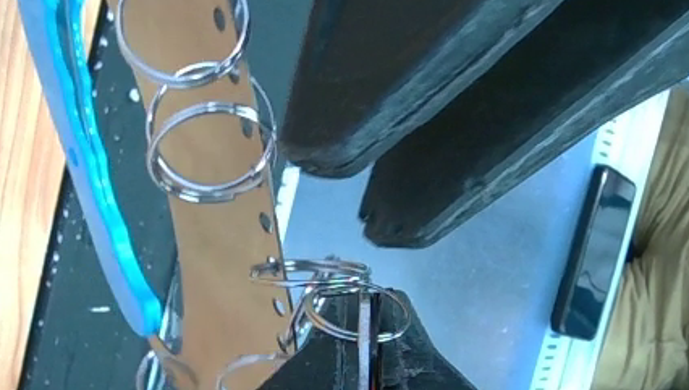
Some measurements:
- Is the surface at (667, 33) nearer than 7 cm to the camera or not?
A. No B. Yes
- A. No
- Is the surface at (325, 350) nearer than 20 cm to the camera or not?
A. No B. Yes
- B. Yes
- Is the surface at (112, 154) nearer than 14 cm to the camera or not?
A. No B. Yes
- A. No
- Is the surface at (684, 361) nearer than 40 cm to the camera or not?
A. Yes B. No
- B. No
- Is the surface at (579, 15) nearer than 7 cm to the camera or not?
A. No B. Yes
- A. No
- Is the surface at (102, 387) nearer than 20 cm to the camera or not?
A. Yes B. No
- B. No
